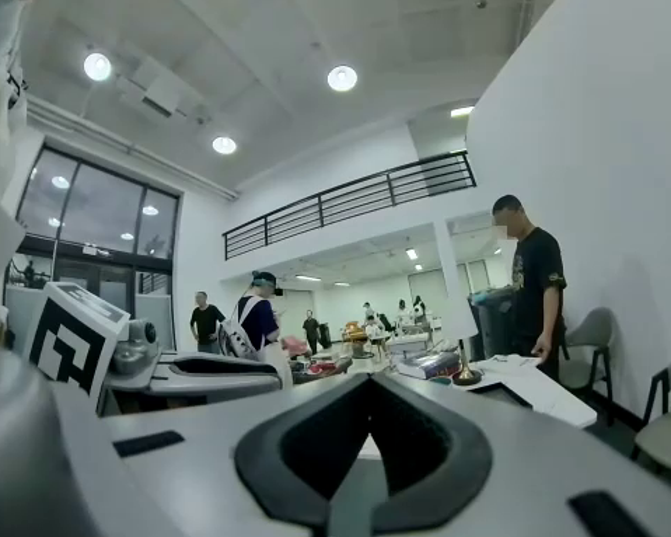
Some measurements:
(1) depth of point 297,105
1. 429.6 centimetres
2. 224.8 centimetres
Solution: 1.
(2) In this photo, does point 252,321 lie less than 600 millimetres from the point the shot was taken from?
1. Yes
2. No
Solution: 2.
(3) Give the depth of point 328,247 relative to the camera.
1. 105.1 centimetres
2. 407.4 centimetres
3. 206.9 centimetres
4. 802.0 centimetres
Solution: 2.
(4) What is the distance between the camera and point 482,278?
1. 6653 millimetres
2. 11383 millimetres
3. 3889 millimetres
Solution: 1.
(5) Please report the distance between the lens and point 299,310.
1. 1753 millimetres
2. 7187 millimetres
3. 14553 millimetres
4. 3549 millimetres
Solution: 2.
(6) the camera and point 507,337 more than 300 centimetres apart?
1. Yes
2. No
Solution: 2.
